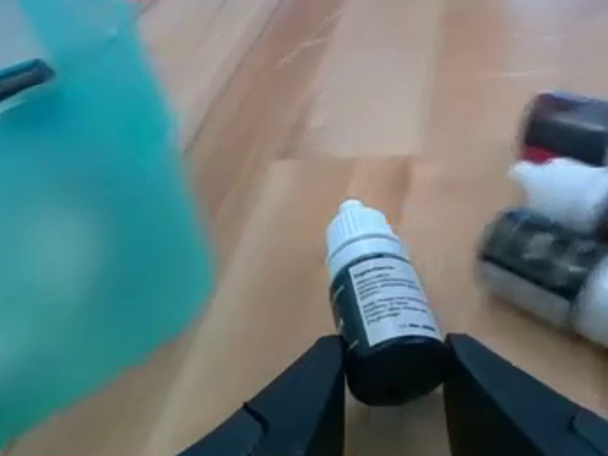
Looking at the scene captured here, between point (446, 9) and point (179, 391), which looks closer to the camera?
point (179, 391)

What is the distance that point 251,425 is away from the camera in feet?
0.228

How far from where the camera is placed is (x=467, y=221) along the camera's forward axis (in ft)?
0.467

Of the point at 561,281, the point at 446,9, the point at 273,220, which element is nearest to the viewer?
the point at 561,281

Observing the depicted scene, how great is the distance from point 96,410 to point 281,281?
51 millimetres

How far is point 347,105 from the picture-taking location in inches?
7.71

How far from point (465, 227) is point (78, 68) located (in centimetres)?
9.2

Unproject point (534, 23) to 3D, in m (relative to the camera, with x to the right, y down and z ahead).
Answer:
(0.084, -0.074, 0.207)

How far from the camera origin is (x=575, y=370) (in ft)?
0.347

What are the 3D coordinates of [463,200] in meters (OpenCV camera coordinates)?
(0.042, -0.007, 0.148)

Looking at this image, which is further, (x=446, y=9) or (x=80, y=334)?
(x=446, y=9)

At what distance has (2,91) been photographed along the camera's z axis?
23.4 cm

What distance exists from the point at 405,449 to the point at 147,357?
0.065 meters

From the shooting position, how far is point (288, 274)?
14.4cm

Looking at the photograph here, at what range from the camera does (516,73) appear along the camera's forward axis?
186 mm

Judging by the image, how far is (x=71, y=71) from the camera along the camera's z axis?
9.4cm

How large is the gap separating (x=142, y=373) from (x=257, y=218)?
53mm

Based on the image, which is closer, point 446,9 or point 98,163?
point 98,163

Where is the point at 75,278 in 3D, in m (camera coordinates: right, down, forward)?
(-0.045, 0.010, 0.115)

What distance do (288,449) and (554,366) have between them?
2.66 inches

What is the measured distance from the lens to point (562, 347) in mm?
110

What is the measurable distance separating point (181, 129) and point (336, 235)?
10.8 cm

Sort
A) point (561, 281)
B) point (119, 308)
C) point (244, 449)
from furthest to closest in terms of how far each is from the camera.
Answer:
point (119, 308)
point (561, 281)
point (244, 449)
